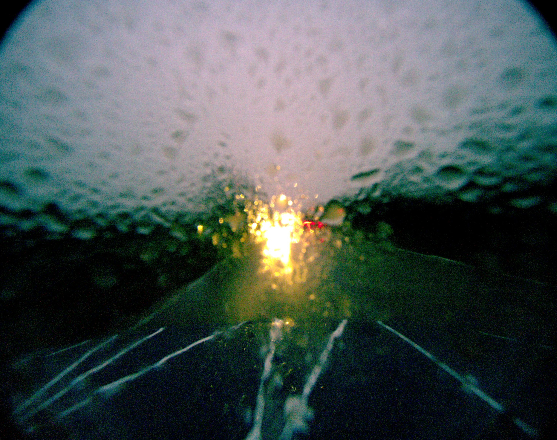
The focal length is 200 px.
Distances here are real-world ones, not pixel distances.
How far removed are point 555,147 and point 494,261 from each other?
17.4ft

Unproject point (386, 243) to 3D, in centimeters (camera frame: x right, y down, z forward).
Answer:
(707, 139, 1294)

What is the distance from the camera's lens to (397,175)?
20.4m

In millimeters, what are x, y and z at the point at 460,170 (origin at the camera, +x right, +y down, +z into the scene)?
(11272, -3215, 12199)

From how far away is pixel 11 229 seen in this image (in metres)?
13.9

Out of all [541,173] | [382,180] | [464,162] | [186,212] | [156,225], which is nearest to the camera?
[541,173]

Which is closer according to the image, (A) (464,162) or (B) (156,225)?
(A) (464,162)

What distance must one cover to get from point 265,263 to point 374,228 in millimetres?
16122

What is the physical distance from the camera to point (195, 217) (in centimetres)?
1950

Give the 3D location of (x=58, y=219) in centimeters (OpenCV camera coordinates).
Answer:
(-578, -6, 512)

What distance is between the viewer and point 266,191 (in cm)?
4881

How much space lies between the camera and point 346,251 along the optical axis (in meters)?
9.72

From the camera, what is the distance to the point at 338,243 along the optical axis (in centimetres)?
1289

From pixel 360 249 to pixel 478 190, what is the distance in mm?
7200

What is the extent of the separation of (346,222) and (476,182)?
64.9ft

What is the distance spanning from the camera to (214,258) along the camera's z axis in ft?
29.5

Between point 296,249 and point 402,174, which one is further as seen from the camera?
point 402,174

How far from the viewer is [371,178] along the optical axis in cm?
2208

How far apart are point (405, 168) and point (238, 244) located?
726 inches

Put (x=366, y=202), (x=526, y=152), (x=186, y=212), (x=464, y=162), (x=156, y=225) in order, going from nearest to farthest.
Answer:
(x=526, y=152)
(x=464, y=162)
(x=186, y=212)
(x=366, y=202)
(x=156, y=225)

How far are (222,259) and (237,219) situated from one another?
89.7 ft

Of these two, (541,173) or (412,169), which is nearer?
(541,173)

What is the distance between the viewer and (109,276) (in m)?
7.61
